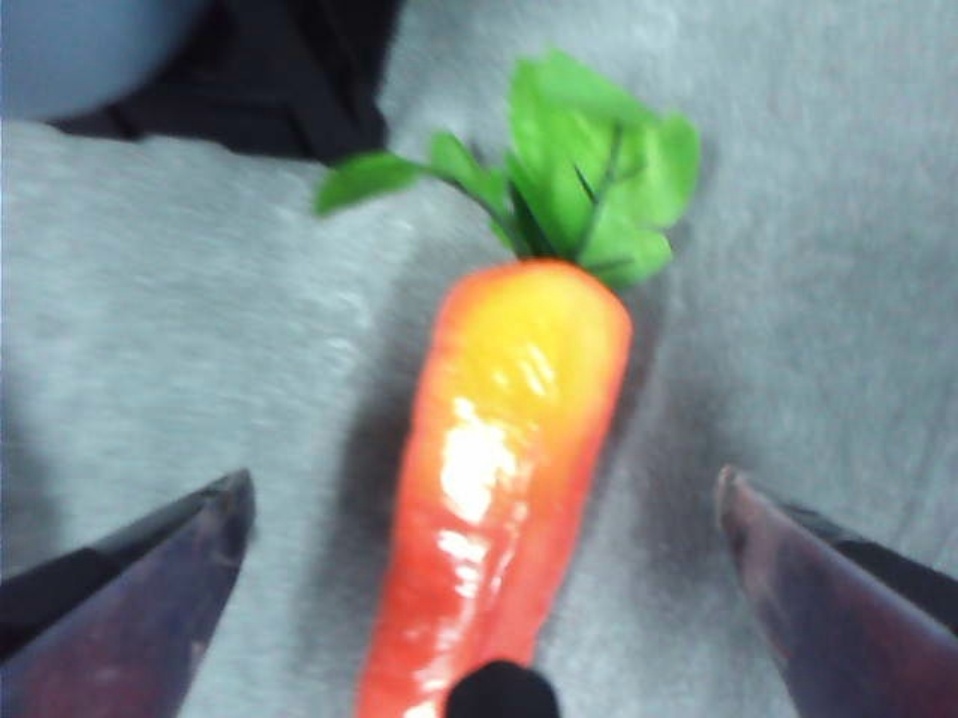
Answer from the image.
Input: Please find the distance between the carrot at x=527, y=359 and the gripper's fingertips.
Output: The distance separating the carrot at x=527, y=359 from the fingertips is 3 centimetres.
